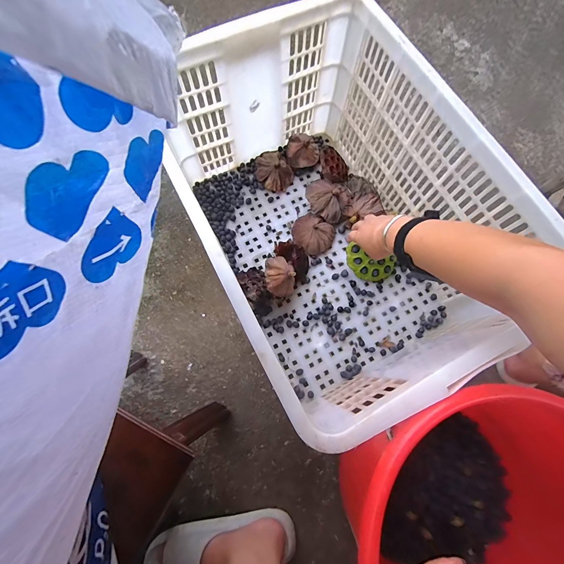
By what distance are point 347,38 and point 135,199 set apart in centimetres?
61.4

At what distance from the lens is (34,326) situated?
0.095 m

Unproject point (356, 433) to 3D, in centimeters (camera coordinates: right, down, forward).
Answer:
(7.6, 15.5, 30.1)

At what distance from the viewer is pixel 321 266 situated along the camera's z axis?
0.646 meters

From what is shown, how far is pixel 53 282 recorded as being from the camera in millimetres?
99

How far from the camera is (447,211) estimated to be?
51.9 cm

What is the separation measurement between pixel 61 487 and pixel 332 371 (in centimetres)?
50.4

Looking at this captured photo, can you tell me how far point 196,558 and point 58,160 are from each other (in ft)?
1.990

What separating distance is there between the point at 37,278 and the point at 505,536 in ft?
2.202

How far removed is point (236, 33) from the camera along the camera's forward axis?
0.456 m

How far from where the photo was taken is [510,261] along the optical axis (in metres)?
0.250

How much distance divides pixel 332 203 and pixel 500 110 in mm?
604

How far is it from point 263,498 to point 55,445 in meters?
0.534

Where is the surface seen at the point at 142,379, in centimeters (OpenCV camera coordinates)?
(-27.8, 19.4, 58.9)

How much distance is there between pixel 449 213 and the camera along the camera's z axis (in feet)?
1.706

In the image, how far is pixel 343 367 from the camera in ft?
1.929

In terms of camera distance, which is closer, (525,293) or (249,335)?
(525,293)

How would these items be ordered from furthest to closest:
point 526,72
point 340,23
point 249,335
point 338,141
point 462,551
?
point 526,72
point 338,141
point 340,23
point 462,551
point 249,335

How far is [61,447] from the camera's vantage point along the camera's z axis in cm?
12.7

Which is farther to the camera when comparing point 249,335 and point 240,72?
point 240,72

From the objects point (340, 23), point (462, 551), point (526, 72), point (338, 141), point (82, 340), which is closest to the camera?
point (82, 340)

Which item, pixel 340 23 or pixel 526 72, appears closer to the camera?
pixel 340 23

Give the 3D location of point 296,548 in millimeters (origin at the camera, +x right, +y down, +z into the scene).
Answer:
(26, 471, 521)
